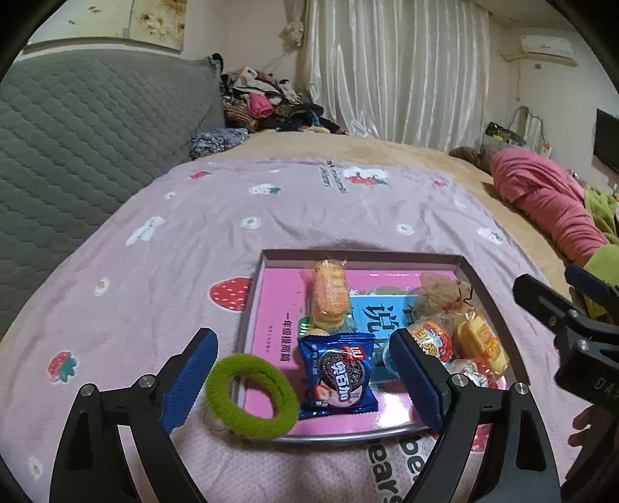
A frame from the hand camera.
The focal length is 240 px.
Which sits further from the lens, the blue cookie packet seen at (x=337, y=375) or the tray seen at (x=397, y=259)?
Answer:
the tray
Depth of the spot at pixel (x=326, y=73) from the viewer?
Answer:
about 1719 millimeters
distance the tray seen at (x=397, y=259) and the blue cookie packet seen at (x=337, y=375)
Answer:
about 200 millimeters
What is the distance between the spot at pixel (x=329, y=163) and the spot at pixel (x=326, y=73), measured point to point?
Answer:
about 1821 millimeters
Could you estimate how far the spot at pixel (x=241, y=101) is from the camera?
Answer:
about 1322 millimeters
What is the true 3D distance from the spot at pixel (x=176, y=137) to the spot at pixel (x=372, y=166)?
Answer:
about 788 millimeters
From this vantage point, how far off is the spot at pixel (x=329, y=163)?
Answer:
about 687 millimeters
